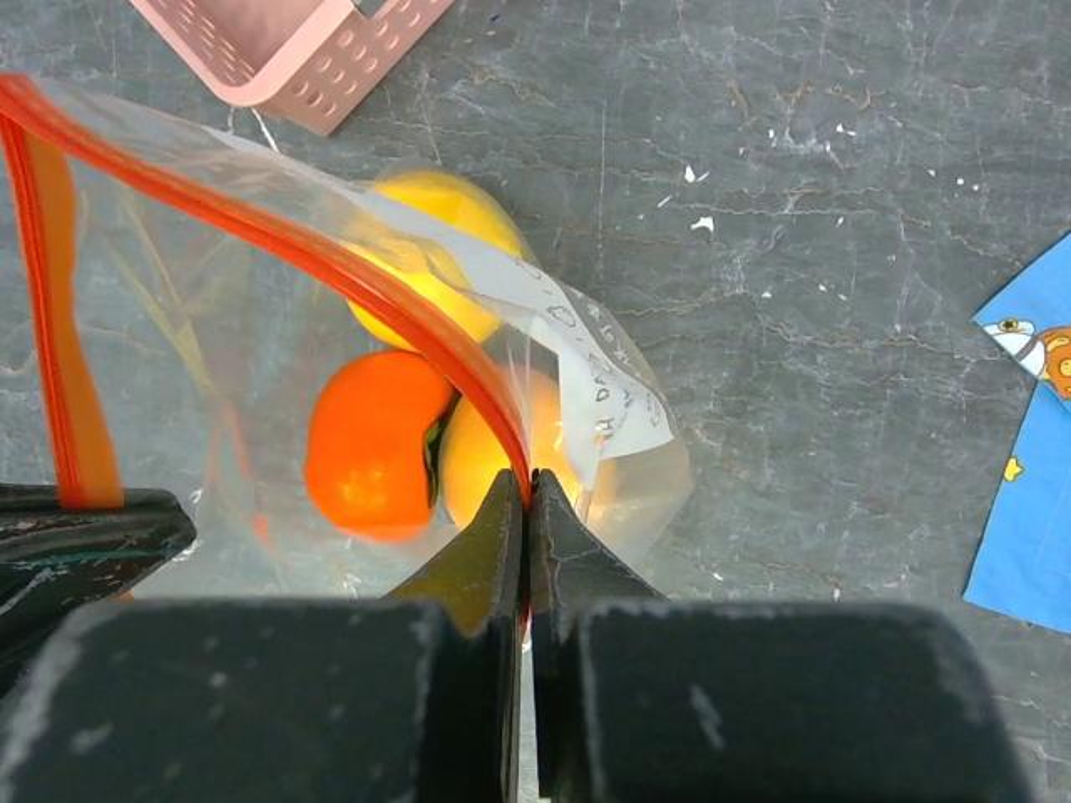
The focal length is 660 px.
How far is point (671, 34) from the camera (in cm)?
31.3
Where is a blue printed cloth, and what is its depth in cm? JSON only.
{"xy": [1021, 577], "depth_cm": 31.5}
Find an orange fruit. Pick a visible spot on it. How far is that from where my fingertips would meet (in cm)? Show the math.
Where the fingertips would meet: at (527, 477), depth: about 14.9 cm
Orange fruit: at (377, 414), depth: about 29.0 cm
Ahead = object depth - fingertip depth = 29.0 - 14.9 = 14.1 cm
Right of the fingertips: about -6.8 cm
Down from the fingertips: about -1.2 cm
Total distance = sqrt(ahead^2 + right^2 + down^2) = sqrt(14.1^2 + (-6.8)^2 + (-1.2)^2) = 15.7 cm
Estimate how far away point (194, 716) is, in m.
0.031
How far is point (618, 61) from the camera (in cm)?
31.8
